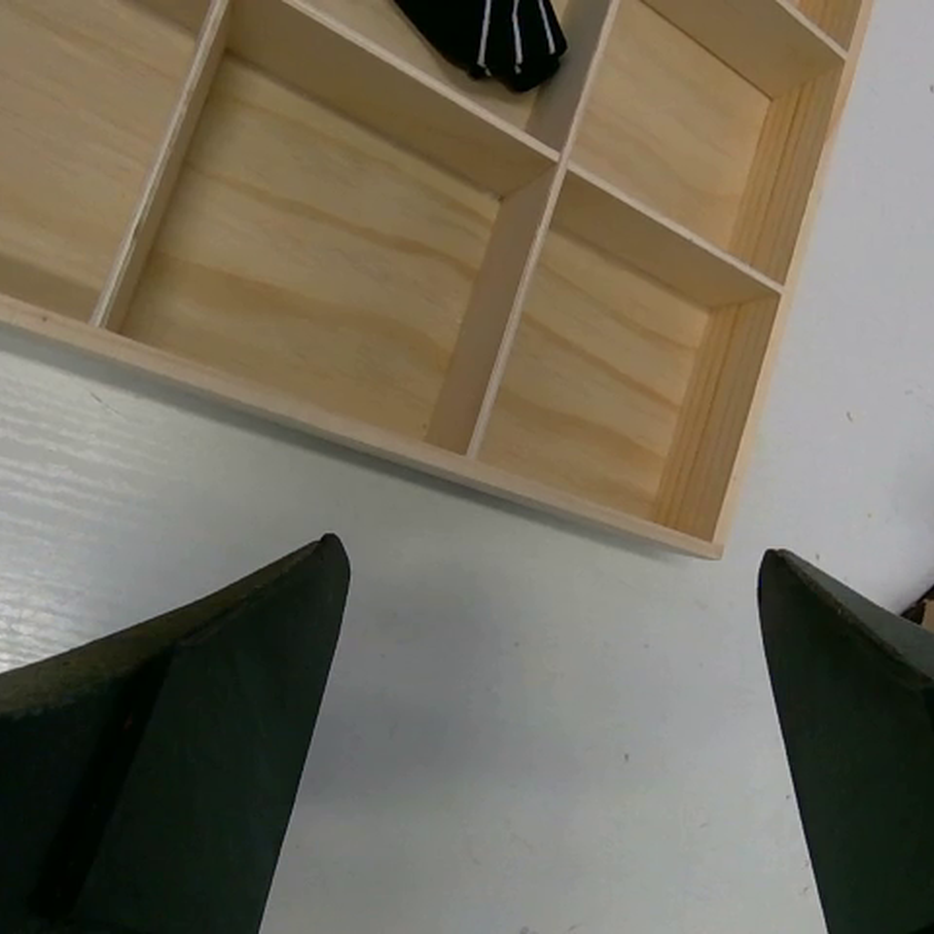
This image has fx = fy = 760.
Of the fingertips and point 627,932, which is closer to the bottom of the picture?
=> Point 627,932.
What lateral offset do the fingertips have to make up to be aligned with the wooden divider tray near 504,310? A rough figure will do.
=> Left: 2 cm.
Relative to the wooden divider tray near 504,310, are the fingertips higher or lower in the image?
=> Lower.
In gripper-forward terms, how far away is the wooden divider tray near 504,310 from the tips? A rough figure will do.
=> 13 cm.
